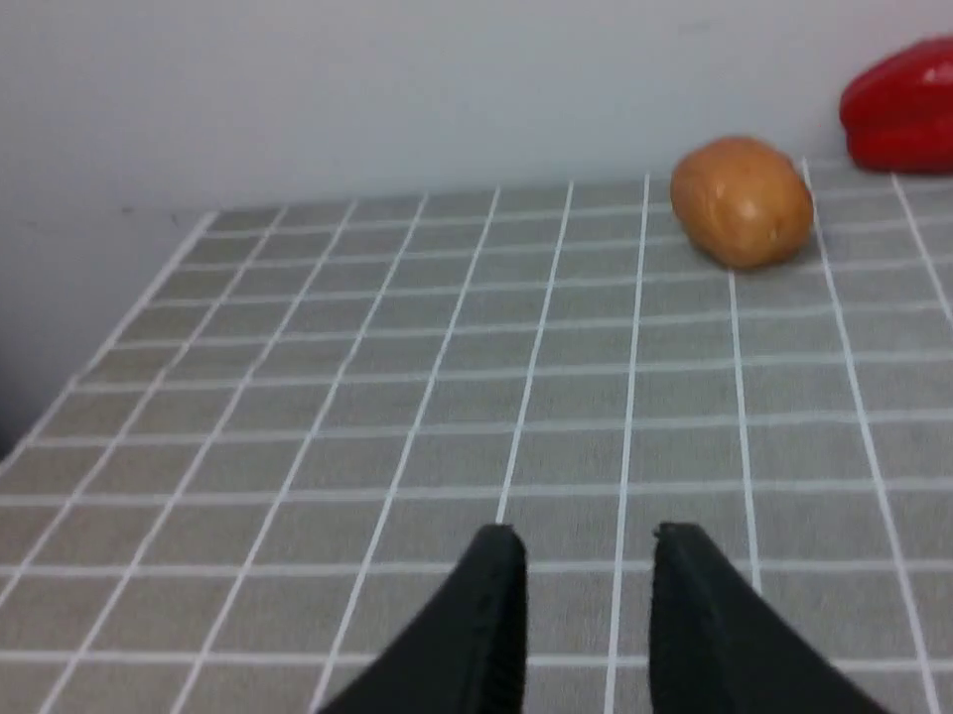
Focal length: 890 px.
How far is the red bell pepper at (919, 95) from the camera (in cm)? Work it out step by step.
Actual size ≈ 7.0 cm
Endpoints: (907, 47), (939, 173)
Apparent size = √((939 - 907)² + (173 - 47)²) = 130 px
Depth = focal length · actual size / apparent size = 890 · 7.0 / 130 = 47.9 cm
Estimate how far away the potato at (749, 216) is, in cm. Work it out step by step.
Actual size ≈ 7.1 cm
Endpoints: (709, 143), (775, 263)
Apparent size = √((775 - 709)² + (263 - 143)²) = 137 px
Depth = focal length · actual size / apparent size = 890 · 7.1 / 137 = 46.1 cm
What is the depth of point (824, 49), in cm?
51.3
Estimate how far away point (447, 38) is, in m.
0.52
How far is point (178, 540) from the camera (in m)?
0.34
